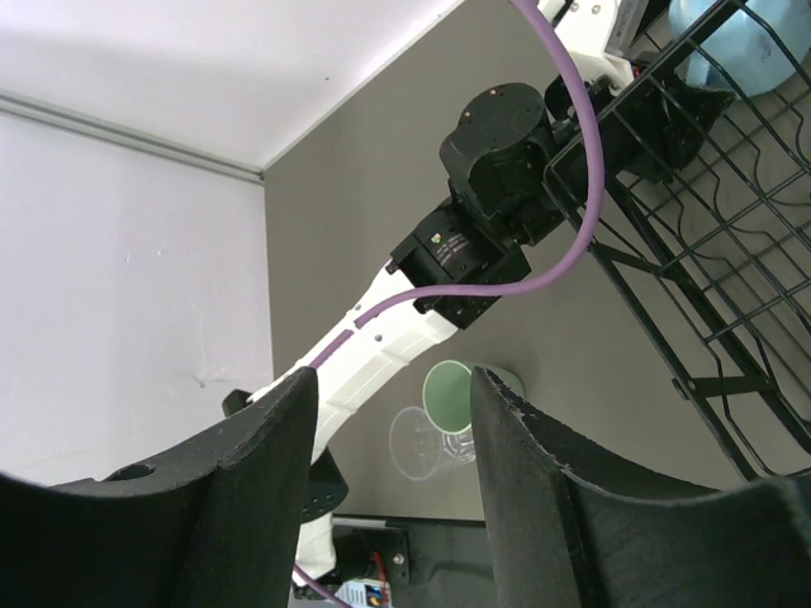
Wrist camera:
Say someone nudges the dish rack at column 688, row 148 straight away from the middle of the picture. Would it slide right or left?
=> right
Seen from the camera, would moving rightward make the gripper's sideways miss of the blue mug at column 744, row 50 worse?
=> no
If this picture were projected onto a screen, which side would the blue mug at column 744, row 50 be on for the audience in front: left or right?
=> right
